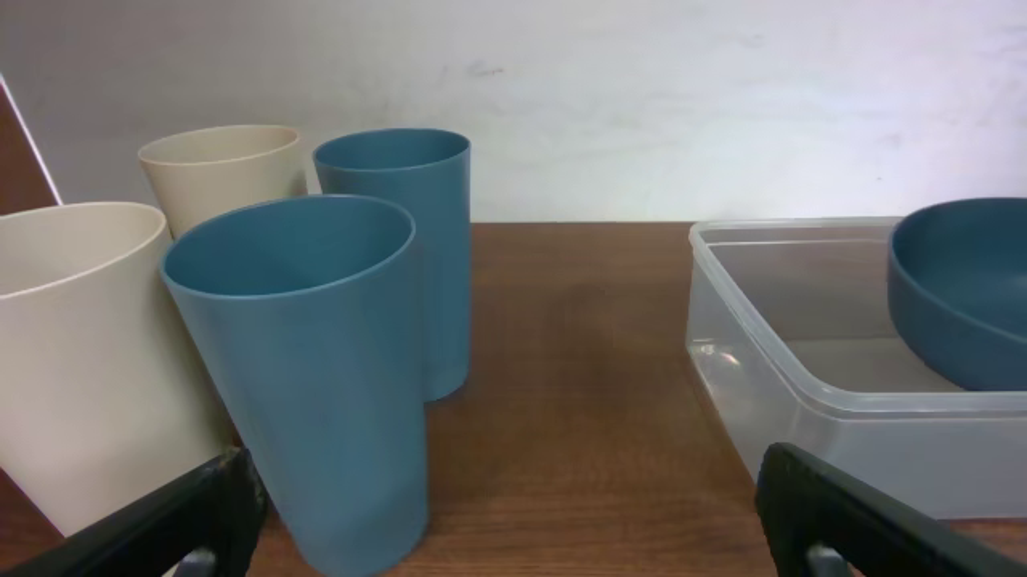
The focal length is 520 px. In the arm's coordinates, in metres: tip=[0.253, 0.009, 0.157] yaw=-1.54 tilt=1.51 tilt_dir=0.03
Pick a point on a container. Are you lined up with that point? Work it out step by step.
Container: pixel (764, 327)
Going straight down, the gripper lands: below the picture
Offset right in the picture ≈ 0.126 m
Offset up in the picture ≈ 0.153 m
Picture right, in the arm's axes = (cos(yaw), sin(yaw)) = (cos(-1.54), sin(-1.54)) = (0.031, -1.000)
Picture up, in the arm's axes = (-sin(yaw), cos(yaw)) = (1.000, 0.031)
Move = offset right × picture right + offset up × picture up = 0.126 × (0.031, -1.000) + 0.153 × (1.000, 0.031) = (0.157, -0.121) m
Goal = tip + move = (0.253, 0.009) + (0.157, -0.121) = (0.410, -0.112) m
Distance to move = √(0.157² + (-0.121)²) = 0.198 m
Lined up (within 0.02 m)? 0.198 ≥ 0.02, so no
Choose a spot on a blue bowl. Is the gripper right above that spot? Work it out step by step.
Blue bowl: pixel (957, 254)
Going straight down, the gripper lands: below the picture
Offset right in the picture ≈ 0.316 m
Offset up in the picture ≈ 0.269 m
Picture right, in the arm's axes = (cos(yaw), sin(yaw)) = (cos(-1.54), sin(-1.54)) = (0.031, -1.000)
Picture up, in the arm's axes = (-sin(yaw), cos(yaw)) = (1.000, 0.031)
Move = offset right × picture right + offset up × picture up = 0.316 × (0.031, -1.000) + 0.269 × (1.000, 0.031) = (0.279, -0.308) m
Goal = tip + move = (0.253, 0.009) + (0.279, -0.308) = (0.532, -0.299) m
Distance to move = √(0.279² + (-0.308)²) = 0.416 m
Lined up (within 0.02 m)? 0.416 ≥ 0.02, so no
